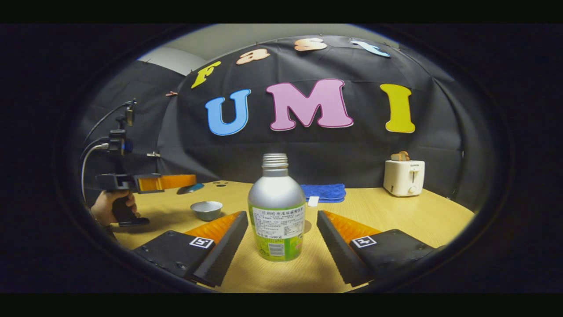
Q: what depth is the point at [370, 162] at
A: 50.5 cm.
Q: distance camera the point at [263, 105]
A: 54.7 cm.
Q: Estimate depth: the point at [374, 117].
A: 44.0 cm.
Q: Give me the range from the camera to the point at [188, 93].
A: 51.8 cm.
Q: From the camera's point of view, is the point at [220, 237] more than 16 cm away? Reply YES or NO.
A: NO.
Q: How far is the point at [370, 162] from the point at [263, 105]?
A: 57.5 cm.
